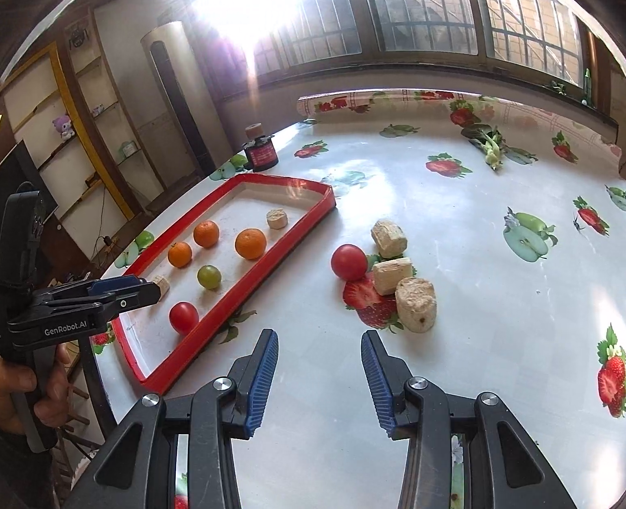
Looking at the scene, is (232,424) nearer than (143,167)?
Yes

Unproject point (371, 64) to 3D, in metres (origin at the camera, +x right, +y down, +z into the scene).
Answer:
(0.305, -1.033, 1.037)

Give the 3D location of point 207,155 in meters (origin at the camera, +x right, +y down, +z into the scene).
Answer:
(-0.851, -0.808, 1.785)

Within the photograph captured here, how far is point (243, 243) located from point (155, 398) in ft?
0.683

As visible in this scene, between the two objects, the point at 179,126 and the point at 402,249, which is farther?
the point at 179,126

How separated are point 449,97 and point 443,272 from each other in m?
0.427

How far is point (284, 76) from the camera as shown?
144.9 cm

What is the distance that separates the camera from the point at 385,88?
1.093m

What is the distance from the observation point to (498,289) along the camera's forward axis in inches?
6.93

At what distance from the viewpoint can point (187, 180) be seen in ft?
4.986

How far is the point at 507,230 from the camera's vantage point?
0.217m

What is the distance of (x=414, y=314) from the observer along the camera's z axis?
16.2 cm

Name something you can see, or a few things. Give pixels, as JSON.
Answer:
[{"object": "purple plush toy", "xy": [63, 126]}]

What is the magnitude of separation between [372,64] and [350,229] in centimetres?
128.4

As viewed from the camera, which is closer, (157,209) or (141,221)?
(157,209)

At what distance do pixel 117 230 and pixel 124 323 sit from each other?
6.578ft

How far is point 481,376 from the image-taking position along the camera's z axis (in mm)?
133

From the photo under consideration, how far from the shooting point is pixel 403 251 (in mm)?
234
